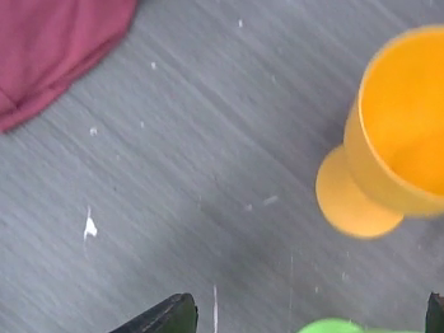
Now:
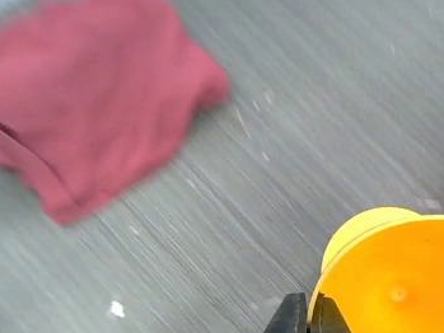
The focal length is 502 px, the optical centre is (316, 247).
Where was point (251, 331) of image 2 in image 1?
[249, 235]
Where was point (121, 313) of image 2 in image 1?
[96, 231]
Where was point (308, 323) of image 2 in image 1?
on the gripper
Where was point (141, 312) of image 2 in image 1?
[120, 227]
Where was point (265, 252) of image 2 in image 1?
[254, 142]
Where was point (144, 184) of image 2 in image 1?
[95, 72]
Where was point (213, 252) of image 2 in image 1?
[192, 148]
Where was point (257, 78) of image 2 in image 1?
out of view
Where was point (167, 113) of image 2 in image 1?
out of view
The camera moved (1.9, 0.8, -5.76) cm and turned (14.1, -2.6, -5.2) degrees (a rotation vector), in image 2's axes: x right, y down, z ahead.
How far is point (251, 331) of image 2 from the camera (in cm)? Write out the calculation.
Match in image 1: (249, 235)
Lens distortion: small
Without the rotation = (249, 235) rotated by (-14.1, 2.6, 5.2) degrees = (267, 355)
Disparity in y = 355 - 331 = 24 px
Pixels from centre = 355 - 247 = 108 px
Depth = (focal length × move down - pixels from centre × move ahead) / disparity = (502 × 0.8 - 108 × (-5.76)) / 24 = (401.6 - (-622.08)) / 24 = 1023.68 / 24 = 42.7 cm
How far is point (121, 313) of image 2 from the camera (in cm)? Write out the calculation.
Match in image 1: (96, 231)
Lens distortion: small
Without the rotation = (96, 231) rotated by (-14.1, 2.6, 5.2) degrees = (116, 336)
Disparity in y = 336 - 313 = 23 px
Pixels from centre = 336 - 247 = 89 px
Depth = (focal length × move down - pixels from centre × move ahead) / disparity = (502 × 0.8 - 89 × (-5.76)) / 23 = (401.6 - (-512.64)) / 23 = 914.24 / 23 = 39.7 cm
